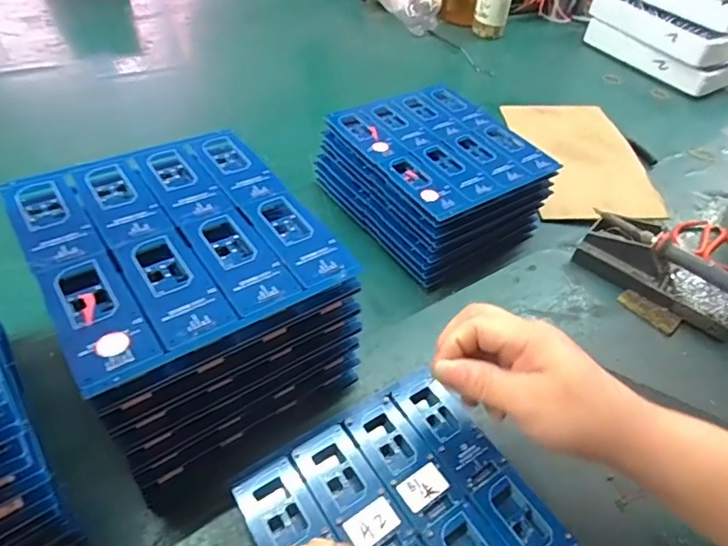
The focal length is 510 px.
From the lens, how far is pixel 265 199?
368mm

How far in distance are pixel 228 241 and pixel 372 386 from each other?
15.7 cm

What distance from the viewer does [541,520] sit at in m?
0.324

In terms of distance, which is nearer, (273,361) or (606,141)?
(273,361)

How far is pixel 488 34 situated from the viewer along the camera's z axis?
92.0cm

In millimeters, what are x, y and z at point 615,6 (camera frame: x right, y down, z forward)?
(450, -478, 872)

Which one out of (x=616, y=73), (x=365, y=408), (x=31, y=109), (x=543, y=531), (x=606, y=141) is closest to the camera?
(x=543, y=531)

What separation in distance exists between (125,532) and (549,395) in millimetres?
264

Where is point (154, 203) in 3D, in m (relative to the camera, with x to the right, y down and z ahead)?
(-0.140, -0.047, 0.358)

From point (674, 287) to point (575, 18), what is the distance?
2.663 ft

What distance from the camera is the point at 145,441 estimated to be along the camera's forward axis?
0.314m

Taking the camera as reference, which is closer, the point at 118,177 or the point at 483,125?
the point at 118,177

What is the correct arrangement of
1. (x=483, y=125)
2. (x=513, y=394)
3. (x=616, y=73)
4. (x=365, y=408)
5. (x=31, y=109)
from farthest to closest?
(x=31, y=109), (x=616, y=73), (x=483, y=125), (x=365, y=408), (x=513, y=394)

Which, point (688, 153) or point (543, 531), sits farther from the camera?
point (688, 153)

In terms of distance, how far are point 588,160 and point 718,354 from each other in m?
0.305

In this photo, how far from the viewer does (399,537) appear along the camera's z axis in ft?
1.024

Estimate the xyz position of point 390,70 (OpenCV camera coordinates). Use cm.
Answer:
(5.2, -38.8, 97.5)

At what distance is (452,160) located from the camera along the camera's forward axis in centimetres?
49.2

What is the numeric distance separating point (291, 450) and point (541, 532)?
172 mm

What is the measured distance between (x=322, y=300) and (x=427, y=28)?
0.734 meters

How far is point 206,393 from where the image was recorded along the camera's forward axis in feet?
1.050

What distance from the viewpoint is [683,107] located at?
820 mm

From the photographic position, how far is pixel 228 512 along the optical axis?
1.093ft
